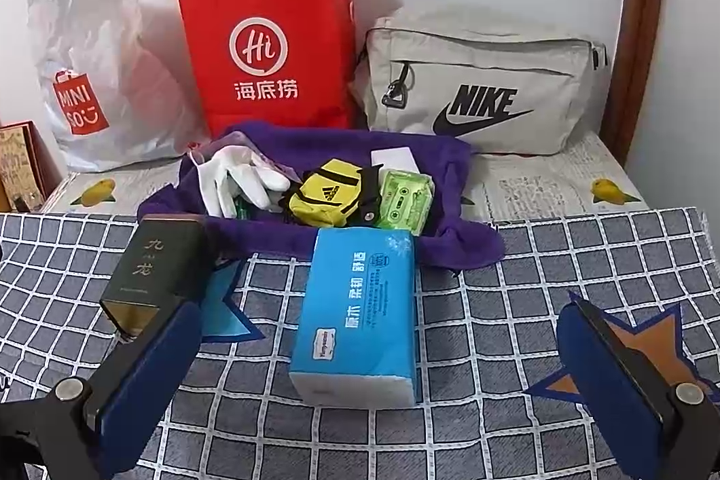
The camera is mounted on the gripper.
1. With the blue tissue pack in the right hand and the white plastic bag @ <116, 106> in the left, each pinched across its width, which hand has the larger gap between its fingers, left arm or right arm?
Left arm.
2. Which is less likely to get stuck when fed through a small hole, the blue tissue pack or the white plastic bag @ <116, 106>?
The blue tissue pack.
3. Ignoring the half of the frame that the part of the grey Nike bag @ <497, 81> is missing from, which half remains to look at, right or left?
Right.
